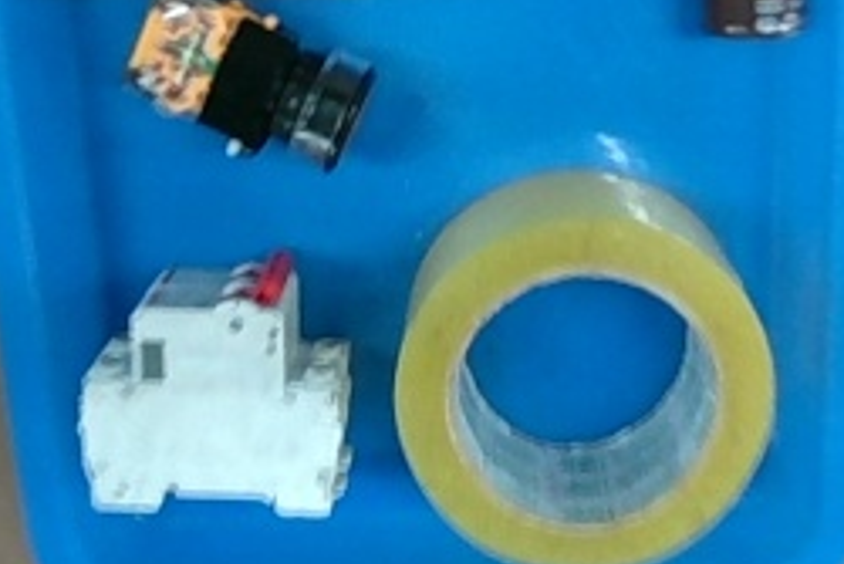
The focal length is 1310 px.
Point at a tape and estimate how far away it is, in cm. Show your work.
Position in the image: (437, 393)
Edges: (396, 373), (774, 373)
Size in the image = 774 - 396 = 378 px
Physical size ≈ 10.9 cm
Distance from the camera = focal length * physical size / size in the image = 1310 * 10.9 / 378 = 37.8 cm
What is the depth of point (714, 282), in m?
0.369
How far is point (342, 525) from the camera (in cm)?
43.5
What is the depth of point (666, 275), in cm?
36.9
